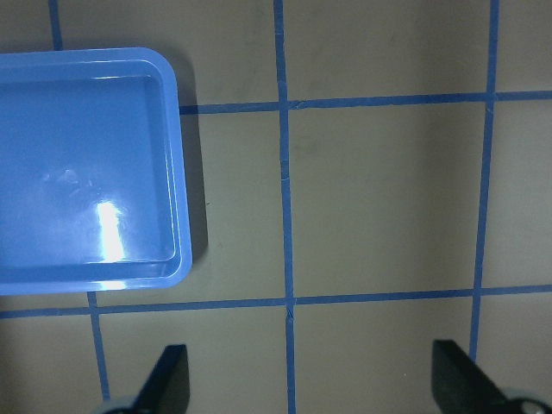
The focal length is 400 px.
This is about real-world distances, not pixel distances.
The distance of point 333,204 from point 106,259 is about 28 centimeters.
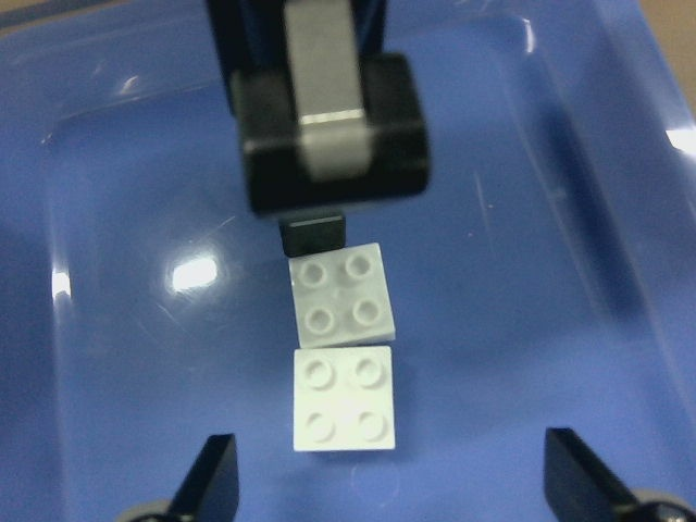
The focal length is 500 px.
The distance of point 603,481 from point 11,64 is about 26 centimeters.
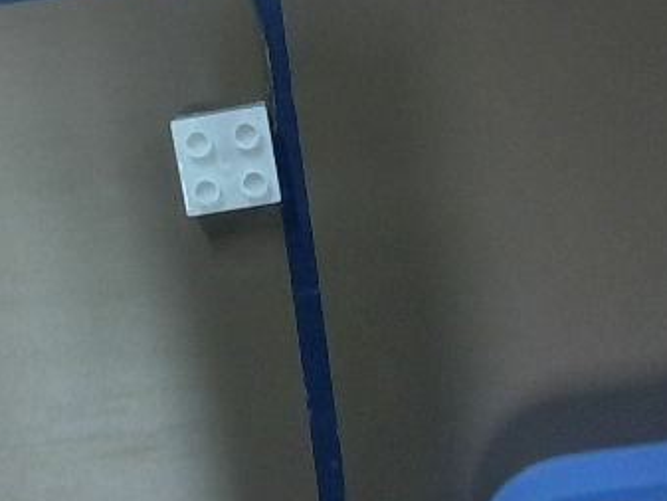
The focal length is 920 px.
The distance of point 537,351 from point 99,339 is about 15 centimeters.
